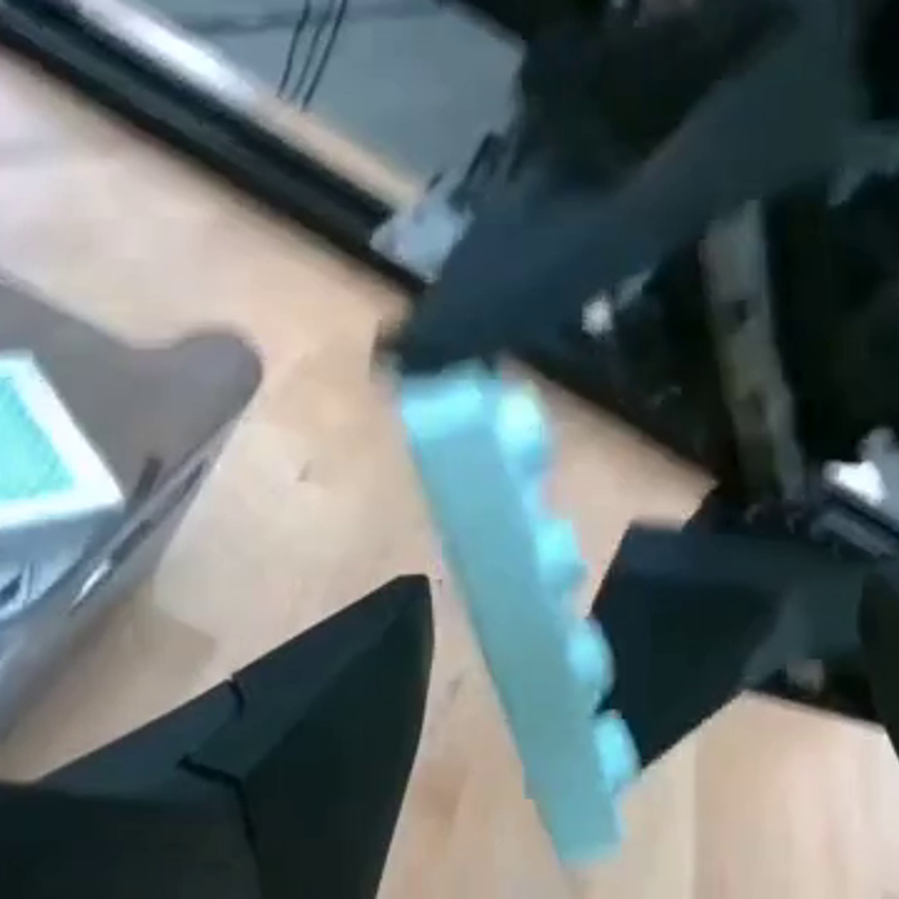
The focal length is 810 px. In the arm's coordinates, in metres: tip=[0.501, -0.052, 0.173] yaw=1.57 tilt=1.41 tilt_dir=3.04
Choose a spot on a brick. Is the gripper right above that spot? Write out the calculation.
Brick: pixel (510, 600)
Going straight down, the gripper lands: below the picture
Offset right in the picture ~ -0.020 m
Offset up in the picture ~ -0.013 m (measured in the arm's xy plane; from this camera angle, the point appears above the landing spot)
Picture right, in the arm's axes = (cos(yaw), sin(yaw)) = (cos(1.57), sin(1.57)) = (0.001, 1.000)
Picture up, in the arm's axes = (-sin(yaw), cos(yaw)) = (-1.000, 0.001)
Move = offset right * picture right + offset up * picture up = -0.020 * (0.001, 1.000) + (-0.013) * (-1.000, 0.001) = (0.013, -0.020) m
Target = tip + move = (0.501, -0.052) + (0.013, -0.020) = (0.514, -0.072) m
Distance to move = sqrt(0.013**2 + (-0.020)**2) = 0.024 m
Lined up (within 0.02 m)? 0.024 >= 0.02, so no
